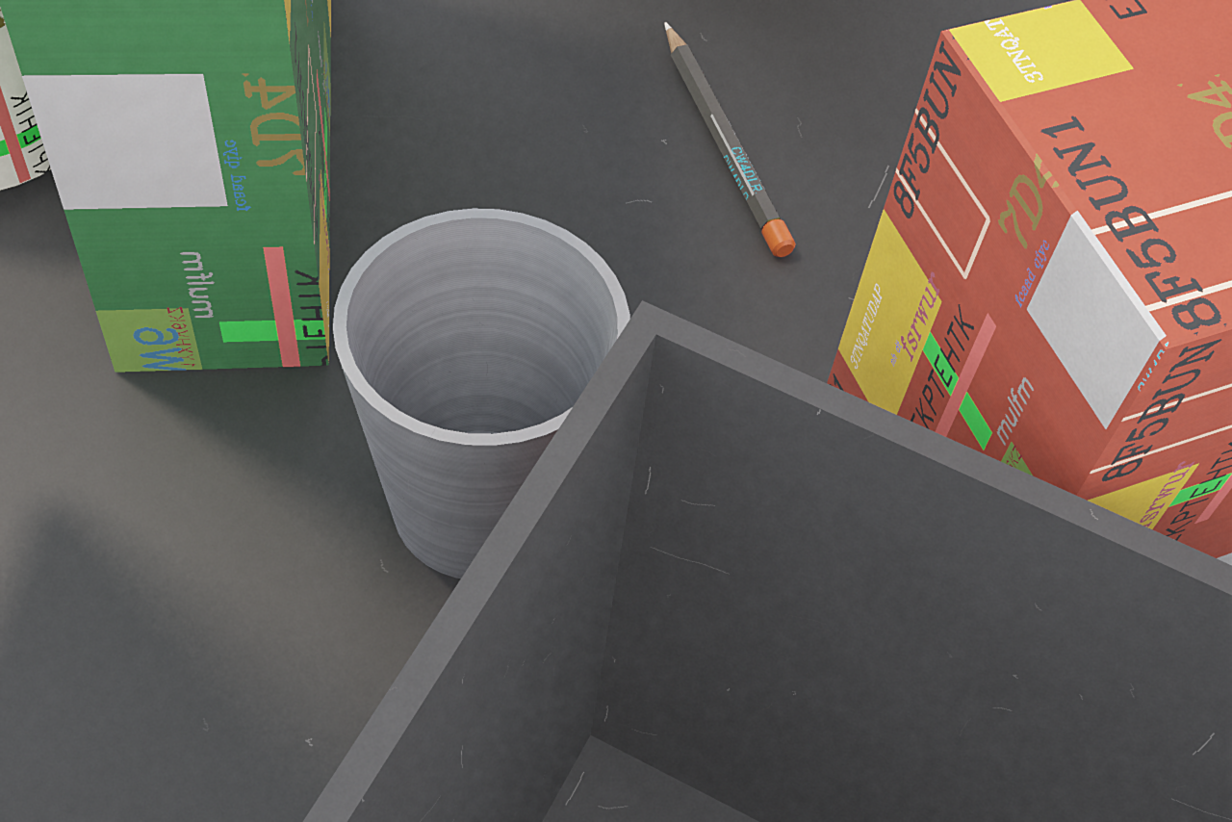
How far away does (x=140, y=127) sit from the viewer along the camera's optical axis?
0.37 metres

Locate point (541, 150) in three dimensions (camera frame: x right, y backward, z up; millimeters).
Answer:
(-24, -511, 83)

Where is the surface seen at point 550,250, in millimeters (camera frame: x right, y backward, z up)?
(-16, -389, 39)

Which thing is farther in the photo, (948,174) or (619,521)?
(619,521)

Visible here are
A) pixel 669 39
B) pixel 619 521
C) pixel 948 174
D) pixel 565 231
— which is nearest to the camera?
pixel 948 174

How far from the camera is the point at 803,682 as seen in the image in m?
0.33

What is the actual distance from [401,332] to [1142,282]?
0.702ft

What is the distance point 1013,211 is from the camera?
0.834 ft

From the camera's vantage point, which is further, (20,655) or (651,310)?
(20,655)

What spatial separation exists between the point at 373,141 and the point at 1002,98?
29.4 cm

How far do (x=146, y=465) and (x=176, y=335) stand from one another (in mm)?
37

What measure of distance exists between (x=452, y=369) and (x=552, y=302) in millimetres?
39

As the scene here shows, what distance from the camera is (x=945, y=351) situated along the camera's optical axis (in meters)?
0.29

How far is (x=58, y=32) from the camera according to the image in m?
0.35

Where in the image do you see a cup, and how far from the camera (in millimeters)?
(470,364), 424 millimeters

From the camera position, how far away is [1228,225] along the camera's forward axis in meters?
0.24

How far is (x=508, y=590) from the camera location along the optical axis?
24.1cm

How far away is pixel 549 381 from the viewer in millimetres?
420
